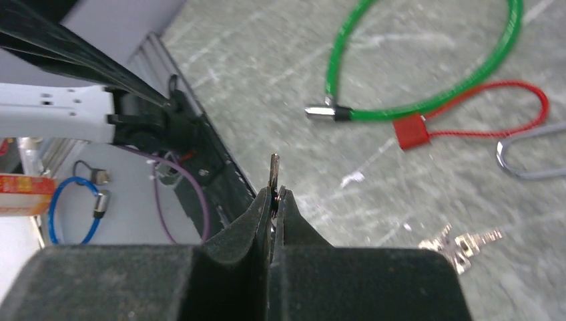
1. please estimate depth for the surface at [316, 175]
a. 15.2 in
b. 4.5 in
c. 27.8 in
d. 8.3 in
a. 15.2 in
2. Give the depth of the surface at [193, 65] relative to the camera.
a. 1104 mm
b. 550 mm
b. 550 mm
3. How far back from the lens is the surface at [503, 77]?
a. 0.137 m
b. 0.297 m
b. 0.297 m
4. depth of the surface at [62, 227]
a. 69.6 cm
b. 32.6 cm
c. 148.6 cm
a. 69.6 cm
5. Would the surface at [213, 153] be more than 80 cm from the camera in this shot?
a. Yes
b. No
b. No
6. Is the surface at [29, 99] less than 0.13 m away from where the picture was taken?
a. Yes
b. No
b. No
